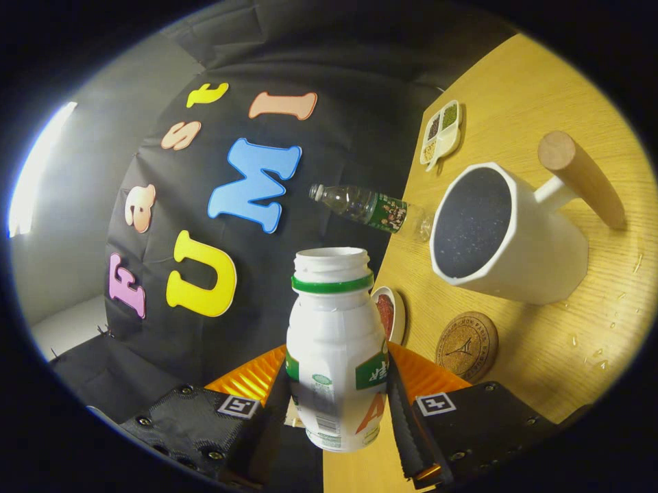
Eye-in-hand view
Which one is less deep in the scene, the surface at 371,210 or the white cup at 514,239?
white cup at 514,239
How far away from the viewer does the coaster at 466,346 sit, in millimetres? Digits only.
155
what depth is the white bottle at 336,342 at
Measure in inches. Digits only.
3.6
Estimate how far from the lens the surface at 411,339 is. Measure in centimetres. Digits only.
26.7
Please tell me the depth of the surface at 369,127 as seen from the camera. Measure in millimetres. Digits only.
744
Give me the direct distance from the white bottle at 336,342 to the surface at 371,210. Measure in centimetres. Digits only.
26.2
